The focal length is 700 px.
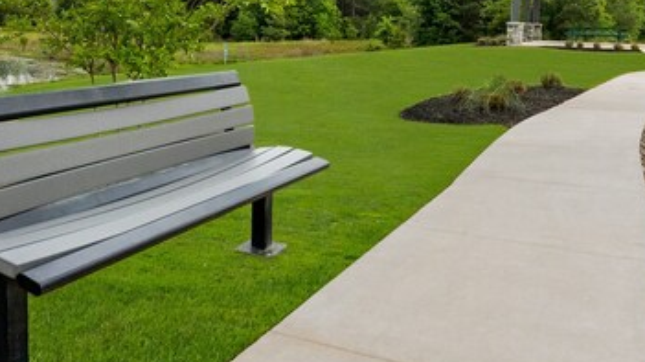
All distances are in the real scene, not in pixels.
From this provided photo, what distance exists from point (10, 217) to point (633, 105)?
1109 cm

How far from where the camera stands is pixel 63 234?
2.58 m

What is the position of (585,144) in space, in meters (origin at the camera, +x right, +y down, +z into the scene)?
(2.91, -0.43, 8.14)

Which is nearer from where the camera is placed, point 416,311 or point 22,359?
point 22,359

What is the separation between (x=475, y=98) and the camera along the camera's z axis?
37.0 feet

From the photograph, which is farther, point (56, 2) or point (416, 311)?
point (56, 2)

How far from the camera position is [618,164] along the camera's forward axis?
23.1ft

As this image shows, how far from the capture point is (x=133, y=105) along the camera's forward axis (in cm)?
357

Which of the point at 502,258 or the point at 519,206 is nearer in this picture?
the point at 502,258

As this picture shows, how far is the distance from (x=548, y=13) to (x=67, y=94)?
46625 mm

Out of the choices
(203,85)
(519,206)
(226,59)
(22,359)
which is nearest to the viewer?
(22,359)

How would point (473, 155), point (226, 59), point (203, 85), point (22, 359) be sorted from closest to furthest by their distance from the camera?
point (22, 359) → point (203, 85) → point (473, 155) → point (226, 59)

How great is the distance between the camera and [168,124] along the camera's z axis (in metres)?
3.81

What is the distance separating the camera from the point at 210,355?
2970mm

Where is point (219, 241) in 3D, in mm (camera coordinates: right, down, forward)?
(-680, 395, 4590)

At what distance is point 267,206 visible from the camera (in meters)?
4.29

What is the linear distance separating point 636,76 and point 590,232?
46.0 feet

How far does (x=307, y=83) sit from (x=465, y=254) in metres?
12.0

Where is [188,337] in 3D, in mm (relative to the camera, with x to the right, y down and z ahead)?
(-604, 697, 3149)

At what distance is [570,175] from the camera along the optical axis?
21.3ft

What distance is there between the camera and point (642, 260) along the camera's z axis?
13.8ft

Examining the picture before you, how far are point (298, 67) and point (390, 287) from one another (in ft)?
52.2

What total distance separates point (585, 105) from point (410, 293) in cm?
917
